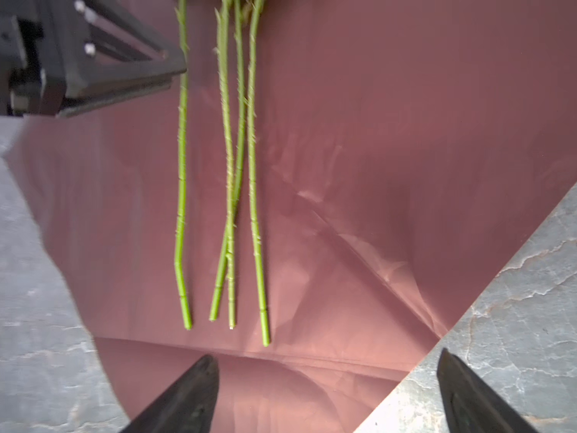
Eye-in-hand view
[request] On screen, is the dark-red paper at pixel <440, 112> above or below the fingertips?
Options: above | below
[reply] above
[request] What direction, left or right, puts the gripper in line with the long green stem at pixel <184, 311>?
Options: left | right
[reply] left
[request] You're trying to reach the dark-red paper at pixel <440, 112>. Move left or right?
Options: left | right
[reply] right
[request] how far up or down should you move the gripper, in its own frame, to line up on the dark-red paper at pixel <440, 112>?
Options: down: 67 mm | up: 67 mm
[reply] up: 67 mm
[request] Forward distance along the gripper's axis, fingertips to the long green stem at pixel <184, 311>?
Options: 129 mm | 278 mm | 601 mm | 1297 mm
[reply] 129 mm
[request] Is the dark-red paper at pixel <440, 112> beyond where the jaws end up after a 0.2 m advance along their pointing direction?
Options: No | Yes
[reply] No
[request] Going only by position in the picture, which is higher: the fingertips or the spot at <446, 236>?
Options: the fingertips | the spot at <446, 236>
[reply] the spot at <446, 236>
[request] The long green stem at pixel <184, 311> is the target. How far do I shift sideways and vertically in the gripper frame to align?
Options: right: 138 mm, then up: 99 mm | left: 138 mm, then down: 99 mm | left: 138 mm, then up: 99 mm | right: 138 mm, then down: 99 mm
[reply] left: 138 mm, then down: 99 mm
